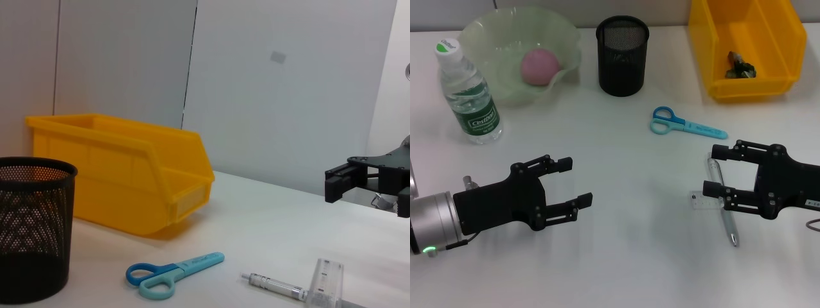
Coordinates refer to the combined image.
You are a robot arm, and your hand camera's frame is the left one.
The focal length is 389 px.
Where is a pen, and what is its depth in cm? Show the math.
Position in the image: (275, 283)
Edges: (242, 275), (306, 296)
Size in the image = sqrt((306 - 242)**2 + (296 - 275)**2) = 67 px
Actual size ~ 6.6 cm
Depth = focal length * actual size / size in the image = 389 * 6.6 / 67 = 38.3 cm
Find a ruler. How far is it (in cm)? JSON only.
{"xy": [323, 282], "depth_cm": 42.4}
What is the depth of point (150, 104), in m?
0.780
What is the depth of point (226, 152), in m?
0.890
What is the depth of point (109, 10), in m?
0.612
